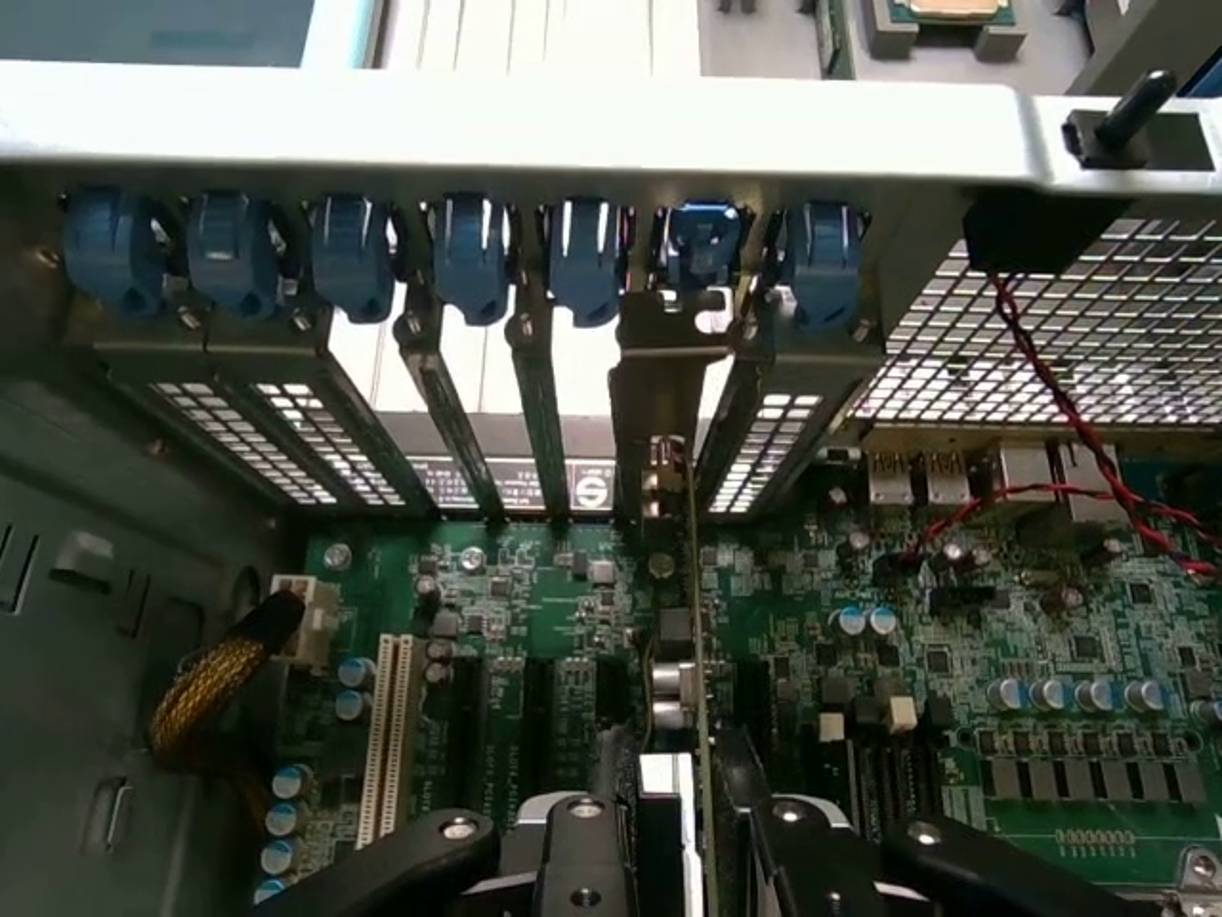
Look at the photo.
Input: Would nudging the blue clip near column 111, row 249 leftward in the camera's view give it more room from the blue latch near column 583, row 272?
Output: yes
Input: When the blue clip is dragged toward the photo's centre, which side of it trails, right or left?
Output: left
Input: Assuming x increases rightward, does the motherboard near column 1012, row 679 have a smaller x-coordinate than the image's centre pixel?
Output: no
